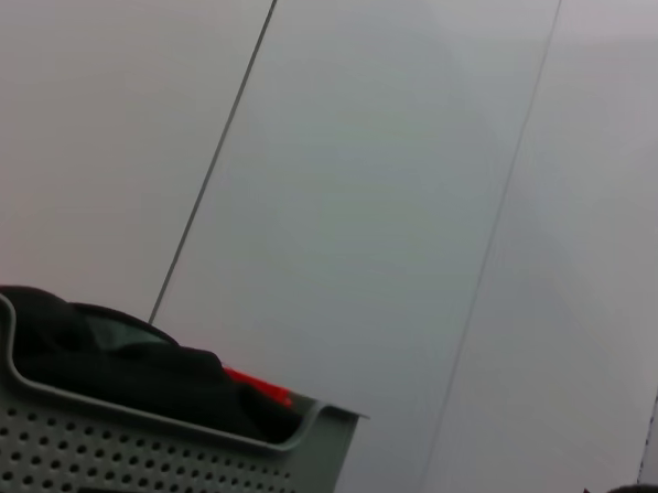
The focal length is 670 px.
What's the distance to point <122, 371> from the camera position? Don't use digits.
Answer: Thirty-eight centimetres.
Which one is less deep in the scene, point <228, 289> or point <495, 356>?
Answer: Point <228, 289>.
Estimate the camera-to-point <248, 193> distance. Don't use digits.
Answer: Seventy centimetres.
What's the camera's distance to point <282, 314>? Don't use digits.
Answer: Seventy-two centimetres.
